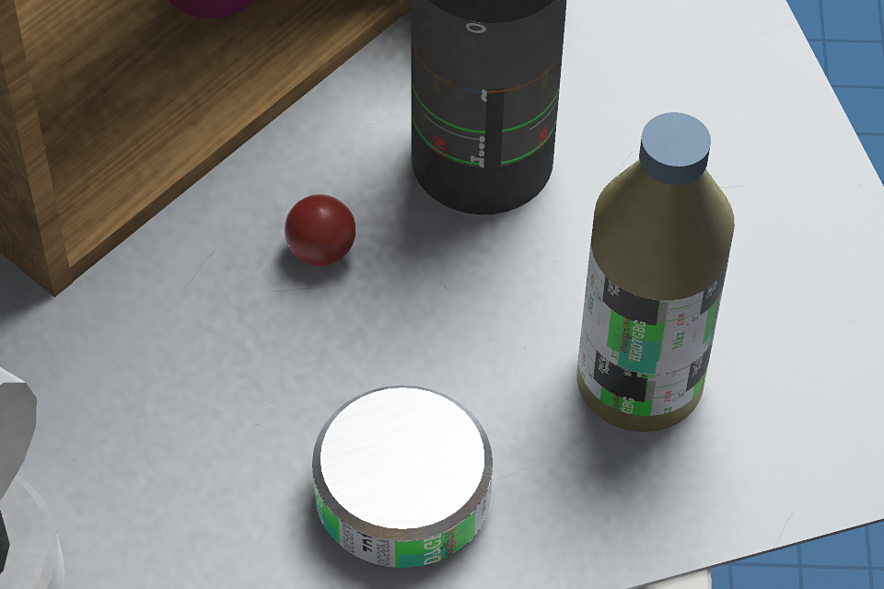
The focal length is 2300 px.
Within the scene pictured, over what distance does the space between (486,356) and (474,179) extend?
0.094 meters

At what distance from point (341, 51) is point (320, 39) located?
0.014m

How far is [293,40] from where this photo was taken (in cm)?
125.7

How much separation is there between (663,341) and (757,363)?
0.106 meters

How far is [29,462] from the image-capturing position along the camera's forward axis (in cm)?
111.6

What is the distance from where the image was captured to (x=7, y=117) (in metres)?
1.060

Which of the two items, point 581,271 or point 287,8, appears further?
point 287,8

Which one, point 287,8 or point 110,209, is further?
point 287,8

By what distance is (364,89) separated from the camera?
49.36 inches

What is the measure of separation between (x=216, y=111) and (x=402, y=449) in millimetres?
246

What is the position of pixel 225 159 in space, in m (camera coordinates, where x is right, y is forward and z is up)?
(-0.115, 1.225, 0.072)

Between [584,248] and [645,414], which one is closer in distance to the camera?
[645,414]

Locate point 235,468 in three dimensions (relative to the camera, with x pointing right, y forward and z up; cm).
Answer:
(-10.0, 111.6, -8.5)

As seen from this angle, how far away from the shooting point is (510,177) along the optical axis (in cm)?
118.4

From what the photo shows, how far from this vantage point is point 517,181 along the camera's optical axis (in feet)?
3.902

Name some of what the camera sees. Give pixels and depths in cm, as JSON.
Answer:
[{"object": "bottle", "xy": [655, 281], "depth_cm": 102.6}]

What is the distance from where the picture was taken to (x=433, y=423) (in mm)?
1090

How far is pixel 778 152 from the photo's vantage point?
4.042ft
